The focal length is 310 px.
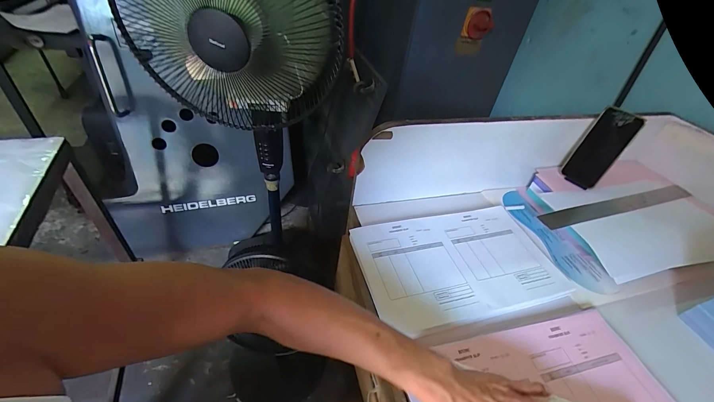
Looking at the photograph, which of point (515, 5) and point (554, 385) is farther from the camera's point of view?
point (515, 5)

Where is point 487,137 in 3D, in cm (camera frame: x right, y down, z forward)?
(27.5, -13.3, 65.9)

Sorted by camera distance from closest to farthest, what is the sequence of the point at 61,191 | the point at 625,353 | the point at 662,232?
1. the point at 625,353
2. the point at 662,232
3. the point at 61,191

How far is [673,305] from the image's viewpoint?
1.902 ft

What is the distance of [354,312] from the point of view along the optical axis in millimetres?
363

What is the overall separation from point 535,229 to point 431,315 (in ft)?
1.195

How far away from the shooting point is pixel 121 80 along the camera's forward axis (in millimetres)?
1249

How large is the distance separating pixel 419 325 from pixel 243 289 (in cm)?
27.5

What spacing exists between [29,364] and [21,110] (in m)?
1.759

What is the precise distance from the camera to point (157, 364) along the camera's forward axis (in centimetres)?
114.5

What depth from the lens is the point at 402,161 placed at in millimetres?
639

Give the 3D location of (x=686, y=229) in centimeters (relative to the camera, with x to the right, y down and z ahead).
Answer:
(69.9, 5.9, 66.6)

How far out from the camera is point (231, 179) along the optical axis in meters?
1.424

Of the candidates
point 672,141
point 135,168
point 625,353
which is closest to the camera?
point 625,353

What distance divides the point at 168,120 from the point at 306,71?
918 mm

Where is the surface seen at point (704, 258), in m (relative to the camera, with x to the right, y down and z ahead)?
(0.700, 0.116, 0.632)

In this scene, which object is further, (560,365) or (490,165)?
(490,165)

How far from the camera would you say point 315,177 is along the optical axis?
5.415 ft

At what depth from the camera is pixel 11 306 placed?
16.6 centimetres

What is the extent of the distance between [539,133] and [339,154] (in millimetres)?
974

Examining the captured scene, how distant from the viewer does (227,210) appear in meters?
1.514

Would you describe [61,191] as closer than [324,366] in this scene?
Yes

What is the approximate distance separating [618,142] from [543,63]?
59.3 cm
